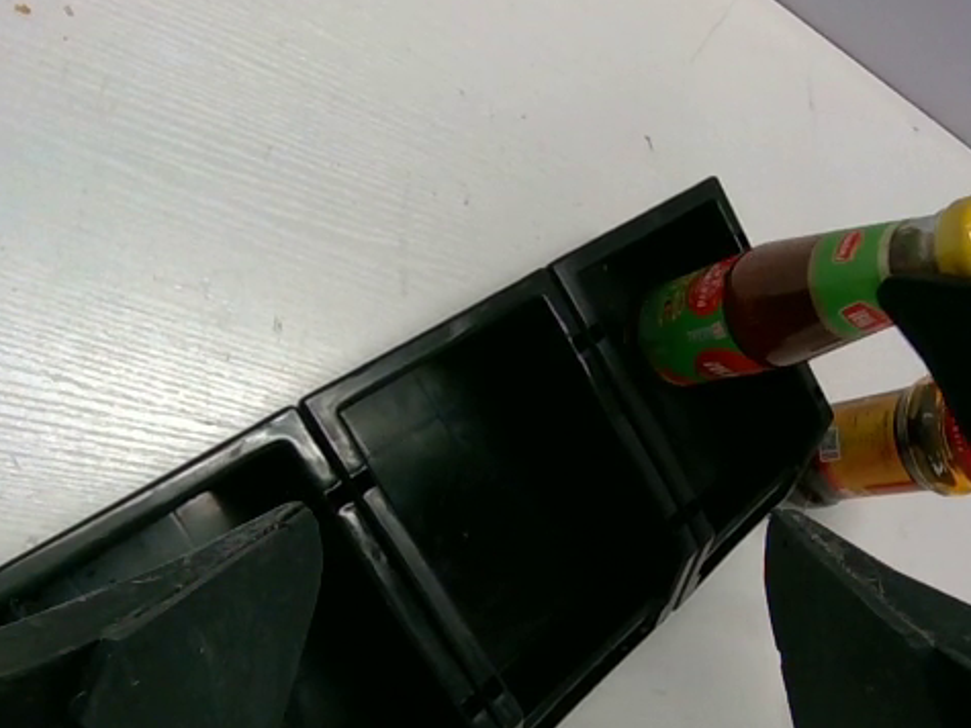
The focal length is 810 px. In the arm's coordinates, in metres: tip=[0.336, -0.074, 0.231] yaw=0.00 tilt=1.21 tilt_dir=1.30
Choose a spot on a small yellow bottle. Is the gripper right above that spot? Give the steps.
Small yellow bottle: at (898, 440)
Spot straight below the gripper: (245, 579)
Error right in the picture ~ 0.297 m
Error up in the picture ~ 0.077 m
Picture right, in the arm's axes = (cos(yaw), sin(yaw)) = (cos(0.00), sin(0.00)) = (1.000, 0.000)
Picture up, in the arm's axes = (-sin(yaw), cos(yaw)) = (0.000, 1.000)
Move = error right * picture right + error up * picture up = 0.297 * (1.000, 0.000) + 0.077 * (0.000, 1.000) = (0.297, 0.077) m
Goal = tip + move = (0.336, -0.074) + (0.297, 0.077) = (0.633, 0.003) m
Distance to move = sqrt(0.297**2 + 0.077**2) = 0.307 m
Lined up (within 0.02 m)? 0.307 >= 0.02, so no
